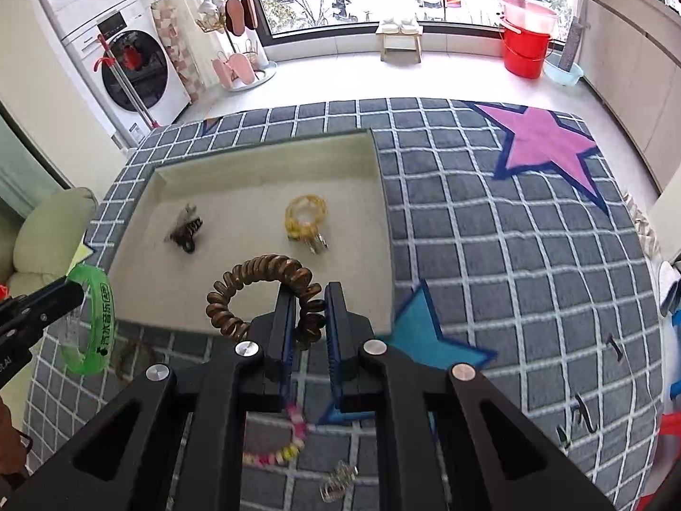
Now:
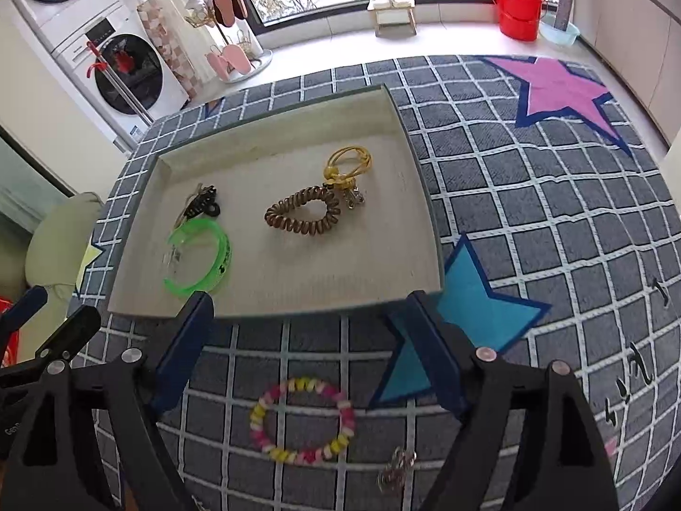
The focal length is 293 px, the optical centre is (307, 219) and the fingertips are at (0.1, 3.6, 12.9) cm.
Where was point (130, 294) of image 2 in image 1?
[117, 299]
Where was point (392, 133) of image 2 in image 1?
[372, 176]
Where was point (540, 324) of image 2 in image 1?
[485, 368]
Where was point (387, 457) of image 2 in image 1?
[331, 468]
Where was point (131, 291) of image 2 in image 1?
[118, 296]
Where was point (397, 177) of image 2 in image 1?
[369, 219]
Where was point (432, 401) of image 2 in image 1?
[372, 424]
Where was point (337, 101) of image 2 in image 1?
[324, 141]
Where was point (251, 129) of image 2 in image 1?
[244, 156]
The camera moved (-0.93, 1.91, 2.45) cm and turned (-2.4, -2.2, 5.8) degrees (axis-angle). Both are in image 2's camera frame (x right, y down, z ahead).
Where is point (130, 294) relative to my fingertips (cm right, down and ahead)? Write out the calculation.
Match in image 1: (117, 299)
Lens distortion: too large to triangulate
Depth by eye ~ 25.6 cm
Right of the camera ~ -18.3 cm
Down from the camera ~ 7.8 cm
From the fingertips = (right, down, depth) - fingertips = (-18.3, 7.8, 25.6) - (0.1, 3.6, 12.9) = (-18.4, 4.2, 12.7) cm
Would the fingertips close on that exact spot? no
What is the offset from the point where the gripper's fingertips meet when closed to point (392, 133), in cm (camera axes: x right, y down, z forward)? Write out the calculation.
Match in image 1: (372, 176)
Lens distortion: too large to triangulate
Depth by eye ~ 26.3 cm
Right of the camera ~ 8.1 cm
Down from the camera ~ -8.1 cm
From the fingertips = (right, down, depth) - fingertips = (8.1, -8.1, 26.3) - (0.1, 3.6, 12.9) = (8.0, -11.7, 13.4) cm
Would the fingertips close on that exact spot? no
